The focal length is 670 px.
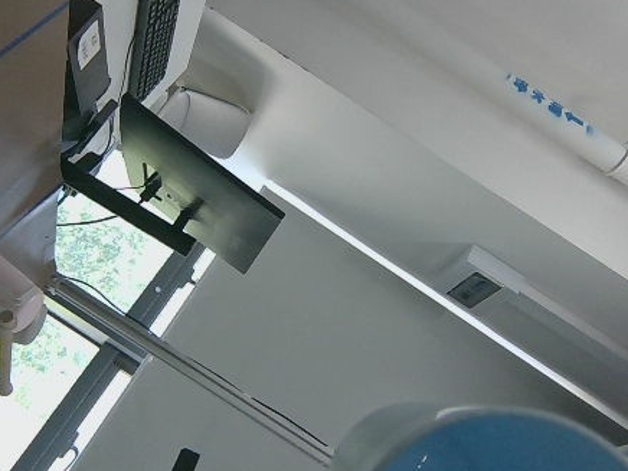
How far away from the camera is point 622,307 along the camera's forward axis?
2571mm

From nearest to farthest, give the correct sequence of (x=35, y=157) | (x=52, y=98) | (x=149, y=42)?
1. (x=52, y=98)
2. (x=35, y=157)
3. (x=149, y=42)

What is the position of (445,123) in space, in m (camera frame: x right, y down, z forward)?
(0.481, -0.411, 2.453)

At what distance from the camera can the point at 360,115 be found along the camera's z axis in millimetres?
2412

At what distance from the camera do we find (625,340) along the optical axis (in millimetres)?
2719

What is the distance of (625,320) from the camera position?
262.6cm

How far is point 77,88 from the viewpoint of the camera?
102.2 centimetres

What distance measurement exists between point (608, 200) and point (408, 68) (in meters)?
0.896

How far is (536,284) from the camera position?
2702 mm

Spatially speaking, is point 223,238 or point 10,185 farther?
point 223,238

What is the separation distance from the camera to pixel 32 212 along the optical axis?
1057 mm

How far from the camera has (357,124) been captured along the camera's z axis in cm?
245.4

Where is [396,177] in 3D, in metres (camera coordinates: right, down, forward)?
(0.318, -0.222, 2.584)

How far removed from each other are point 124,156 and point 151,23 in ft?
0.894

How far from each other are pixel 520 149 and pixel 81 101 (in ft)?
6.044

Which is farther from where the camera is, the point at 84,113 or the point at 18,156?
the point at 84,113

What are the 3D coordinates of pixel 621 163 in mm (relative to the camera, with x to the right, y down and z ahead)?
(1122, -265, 2486)

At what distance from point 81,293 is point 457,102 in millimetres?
1630

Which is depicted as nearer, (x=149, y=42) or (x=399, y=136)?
(x=149, y=42)

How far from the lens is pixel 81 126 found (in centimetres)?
121.0

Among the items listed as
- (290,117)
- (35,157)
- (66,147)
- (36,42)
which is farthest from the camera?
(290,117)

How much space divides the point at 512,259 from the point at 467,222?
239 mm

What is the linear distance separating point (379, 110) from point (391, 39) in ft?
1.063
